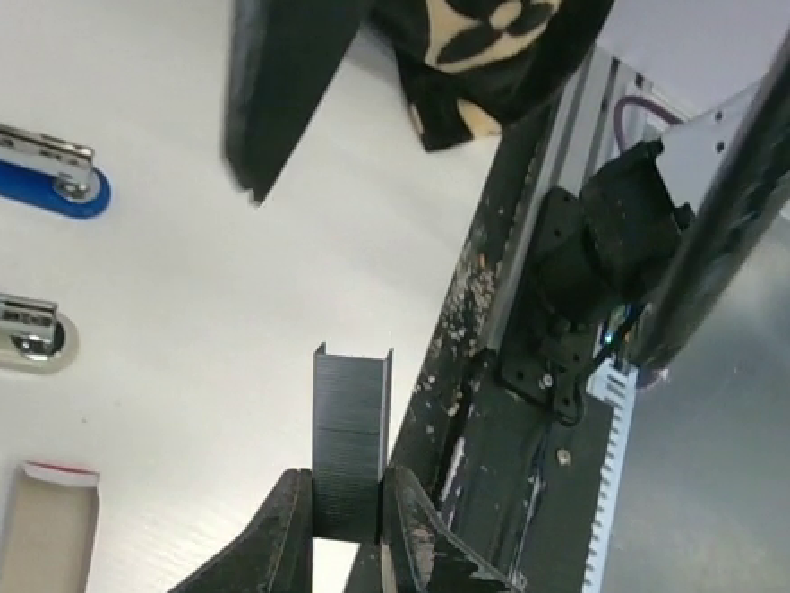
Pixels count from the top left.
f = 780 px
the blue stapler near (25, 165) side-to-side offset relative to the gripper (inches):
7.3 to the left
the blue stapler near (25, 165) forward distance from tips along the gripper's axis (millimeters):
294
